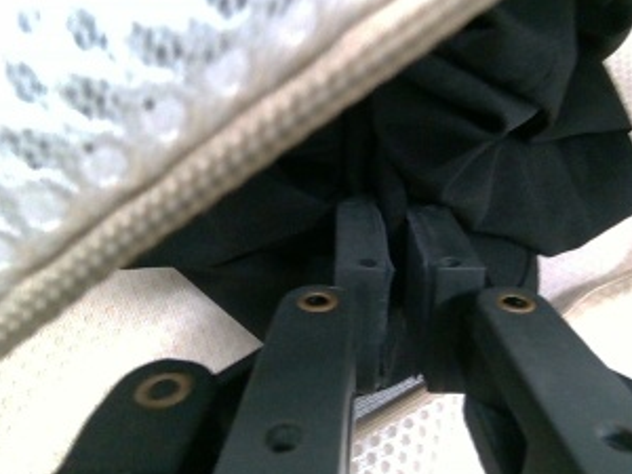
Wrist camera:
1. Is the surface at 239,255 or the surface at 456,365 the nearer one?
The surface at 456,365.
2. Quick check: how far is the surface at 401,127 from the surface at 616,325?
10.2 centimeters.
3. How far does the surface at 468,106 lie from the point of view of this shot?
9.3 centimeters.
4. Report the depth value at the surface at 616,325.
13.7 centimeters.
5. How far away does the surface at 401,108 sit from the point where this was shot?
9.6 centimeters.
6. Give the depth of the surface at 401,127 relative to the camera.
9.7 centimeters.
